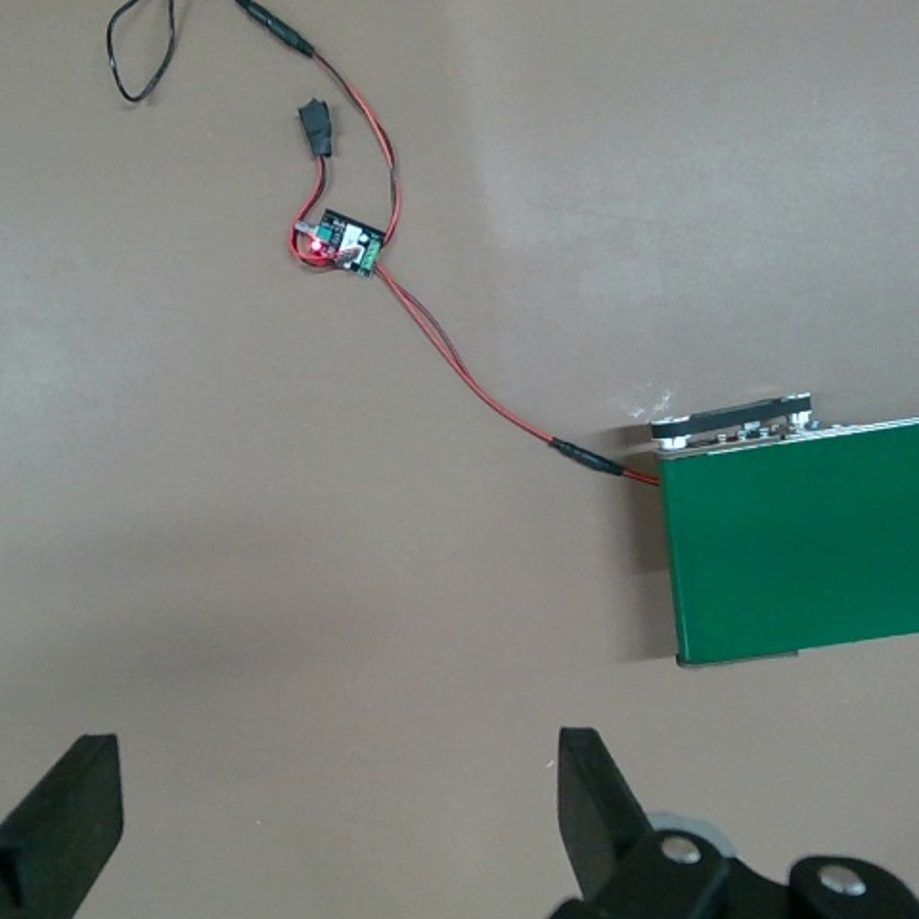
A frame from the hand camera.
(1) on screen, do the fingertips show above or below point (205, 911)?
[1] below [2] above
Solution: [2] above
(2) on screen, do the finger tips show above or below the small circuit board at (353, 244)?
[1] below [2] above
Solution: [1] below
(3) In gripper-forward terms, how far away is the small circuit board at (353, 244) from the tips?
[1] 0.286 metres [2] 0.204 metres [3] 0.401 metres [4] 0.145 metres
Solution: [3] 0.401 metres
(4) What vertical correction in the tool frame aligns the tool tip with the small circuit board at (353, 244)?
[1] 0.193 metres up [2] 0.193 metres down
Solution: [1] 0.193 metres up
